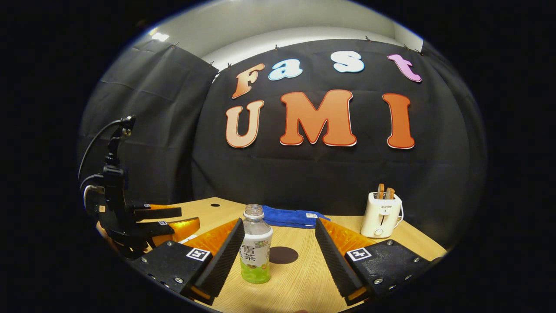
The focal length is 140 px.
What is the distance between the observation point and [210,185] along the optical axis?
2.938 feet

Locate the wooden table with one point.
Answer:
(299, 282)

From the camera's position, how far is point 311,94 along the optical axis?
0.60 metres

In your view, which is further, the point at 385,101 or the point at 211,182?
the point at 211,182

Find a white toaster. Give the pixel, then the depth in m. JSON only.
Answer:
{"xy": [382, 212], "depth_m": 0.299}

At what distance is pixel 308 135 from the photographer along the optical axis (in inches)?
23.80

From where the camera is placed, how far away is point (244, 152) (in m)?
0.77

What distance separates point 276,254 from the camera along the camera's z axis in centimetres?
29.3

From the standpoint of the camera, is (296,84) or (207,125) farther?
(207,125)

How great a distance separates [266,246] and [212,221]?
0.41 m

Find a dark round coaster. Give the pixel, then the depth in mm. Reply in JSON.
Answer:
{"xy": [282, 255], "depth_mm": 289}

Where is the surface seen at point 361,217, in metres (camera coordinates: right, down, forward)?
(0.390, 0.304, 0.523)

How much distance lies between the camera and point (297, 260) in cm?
26.6

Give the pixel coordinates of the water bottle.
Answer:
(256, 252)

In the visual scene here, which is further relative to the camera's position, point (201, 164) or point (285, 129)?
point (201, 164)

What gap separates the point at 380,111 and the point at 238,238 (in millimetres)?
675

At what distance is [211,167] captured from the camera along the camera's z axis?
905mm

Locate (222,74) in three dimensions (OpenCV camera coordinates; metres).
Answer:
(-0.576, -0.980, 1.063)

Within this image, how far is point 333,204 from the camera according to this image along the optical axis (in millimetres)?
568

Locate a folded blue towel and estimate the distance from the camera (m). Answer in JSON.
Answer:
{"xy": [290, 216], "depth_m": 0.544}

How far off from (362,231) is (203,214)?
65.2 cm

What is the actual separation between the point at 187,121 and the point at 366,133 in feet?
4.06
